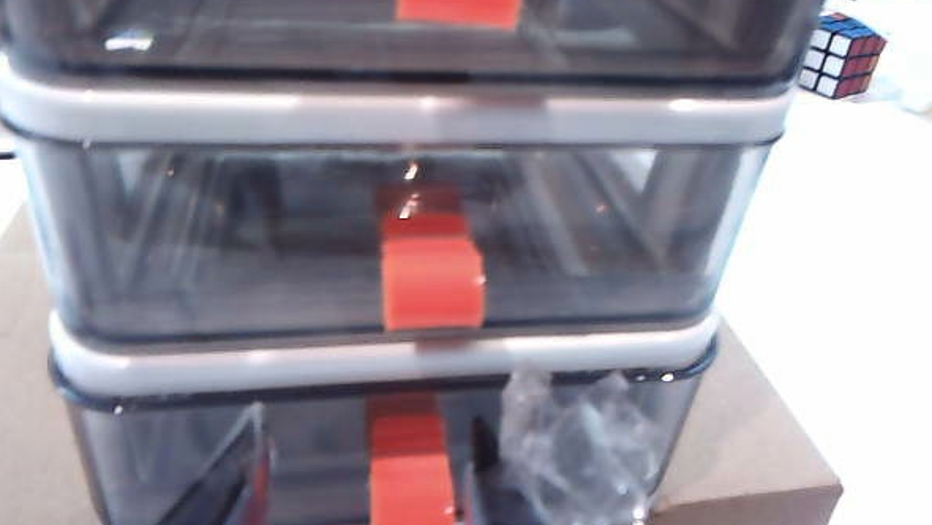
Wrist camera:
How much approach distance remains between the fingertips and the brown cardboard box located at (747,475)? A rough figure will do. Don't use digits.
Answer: six centimetres
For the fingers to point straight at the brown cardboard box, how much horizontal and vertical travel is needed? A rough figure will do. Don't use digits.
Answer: right: nine centimetres; down: eight centimetres
